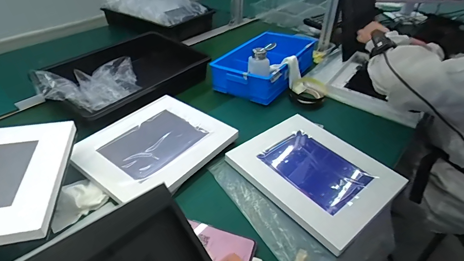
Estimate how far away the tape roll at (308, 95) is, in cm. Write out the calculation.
Edges: (292, 85), (324, 101)
Real size ~ 10.2 cm
Apparent size = sqrt((324 - 292)**2 + (101 - 85)**2) = 36 px
Focal length ~ 310 px
Distance = focal length * real size / apparent size = 310 * 10.2 / 36 = 87.8 cm
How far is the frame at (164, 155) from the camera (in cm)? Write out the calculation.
Edges: (70, 160), (237, 130)
Real size ~ 37.8 cm
Apparent size = sqrt((237 - 70)**2 + (160 - 130)**2) = 170 px
Distance = focal length * real size / apparent size = 310 * 37.8 / 170 = 68.9 cm
